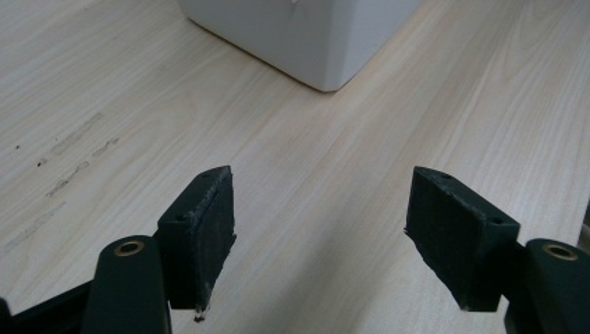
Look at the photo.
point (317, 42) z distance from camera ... 0.176 m
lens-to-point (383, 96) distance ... 0.215 m
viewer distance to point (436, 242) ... 0.087 m
